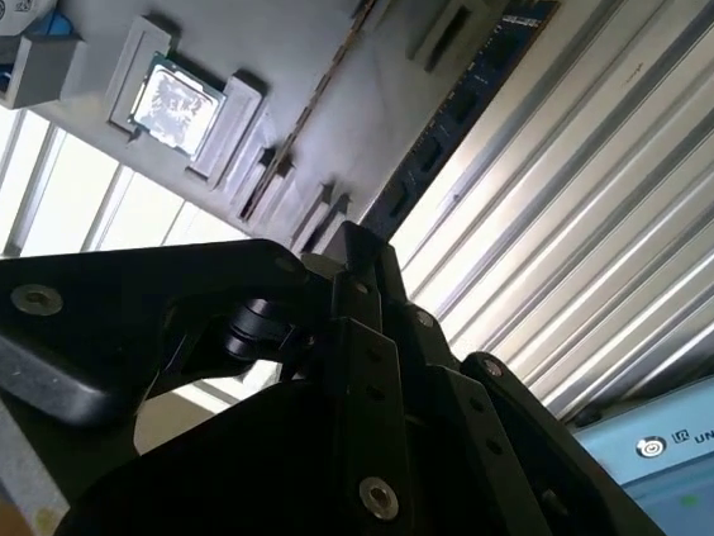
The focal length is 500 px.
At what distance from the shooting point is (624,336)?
0.313 meters

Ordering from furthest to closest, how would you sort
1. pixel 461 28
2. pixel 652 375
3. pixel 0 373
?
pixel 652 375 → pixel 461 28 → pixel 0 373

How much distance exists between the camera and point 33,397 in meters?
0.065

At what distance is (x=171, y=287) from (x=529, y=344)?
0.273 metres

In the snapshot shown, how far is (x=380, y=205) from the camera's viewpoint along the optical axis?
16.2 centimetres

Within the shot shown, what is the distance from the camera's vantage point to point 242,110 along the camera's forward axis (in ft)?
0.782

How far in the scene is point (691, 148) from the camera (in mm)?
261

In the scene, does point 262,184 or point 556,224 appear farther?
point 556,224

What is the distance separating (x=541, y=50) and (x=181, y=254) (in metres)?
0.214

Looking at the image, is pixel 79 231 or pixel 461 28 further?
pixel 79 231

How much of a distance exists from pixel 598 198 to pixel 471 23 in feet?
0.392

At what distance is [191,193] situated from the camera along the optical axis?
10.45 inches

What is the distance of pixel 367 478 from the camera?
0.064m

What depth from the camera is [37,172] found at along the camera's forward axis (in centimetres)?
27.2

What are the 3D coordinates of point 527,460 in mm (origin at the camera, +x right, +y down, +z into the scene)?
(33, 37, 96)

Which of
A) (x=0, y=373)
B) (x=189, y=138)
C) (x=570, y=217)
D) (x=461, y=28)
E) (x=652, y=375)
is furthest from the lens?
(x=652, y=375)

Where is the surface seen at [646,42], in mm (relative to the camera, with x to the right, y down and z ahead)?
(136, -106, 239)

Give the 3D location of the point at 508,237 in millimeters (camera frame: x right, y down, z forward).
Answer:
(85, -17, 285)

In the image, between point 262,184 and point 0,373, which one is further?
point 262,184

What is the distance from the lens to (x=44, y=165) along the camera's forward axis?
0.270m

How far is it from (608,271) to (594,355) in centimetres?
5.9

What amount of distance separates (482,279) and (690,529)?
9.21 inches

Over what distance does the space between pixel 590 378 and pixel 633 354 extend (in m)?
0.030
